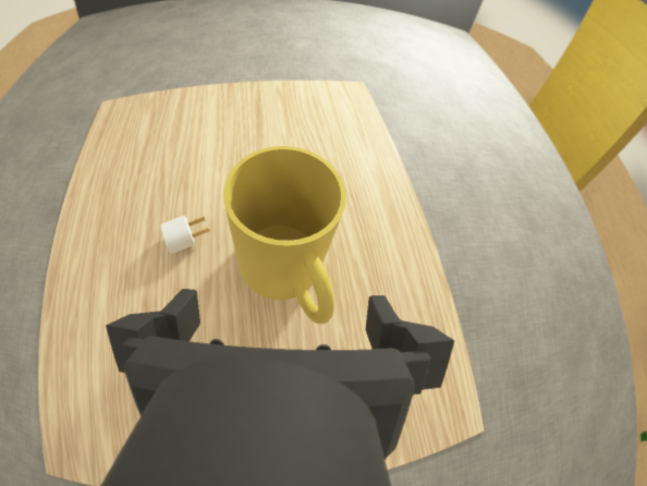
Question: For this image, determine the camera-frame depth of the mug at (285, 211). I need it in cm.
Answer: 25.4 cm

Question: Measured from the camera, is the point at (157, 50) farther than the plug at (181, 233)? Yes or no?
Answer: yes

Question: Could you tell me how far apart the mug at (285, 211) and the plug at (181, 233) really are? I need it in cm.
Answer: 9.2 cm

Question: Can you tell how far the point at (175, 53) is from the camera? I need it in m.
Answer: 0.402 m

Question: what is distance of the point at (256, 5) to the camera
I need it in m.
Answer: 0.535 m

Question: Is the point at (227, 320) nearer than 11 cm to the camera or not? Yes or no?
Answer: no

